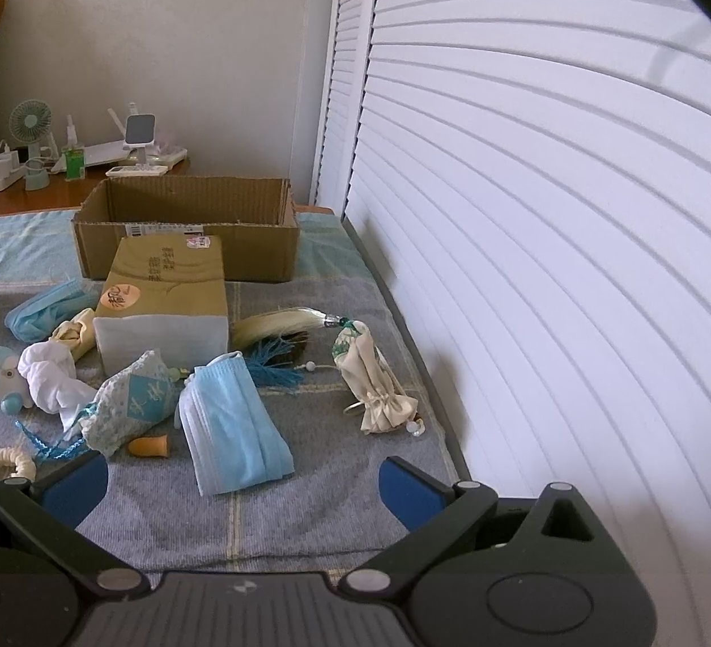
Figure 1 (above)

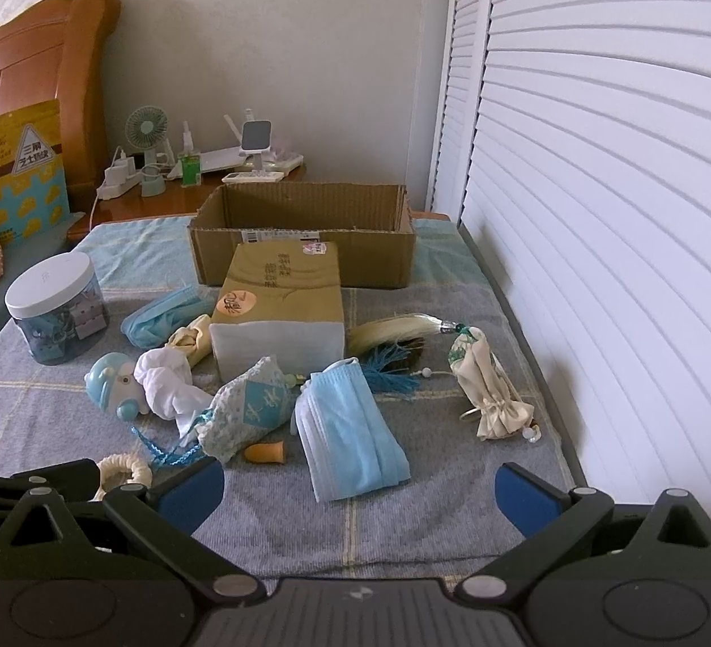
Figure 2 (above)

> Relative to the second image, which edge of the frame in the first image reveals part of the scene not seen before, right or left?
right
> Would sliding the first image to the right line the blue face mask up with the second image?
yes
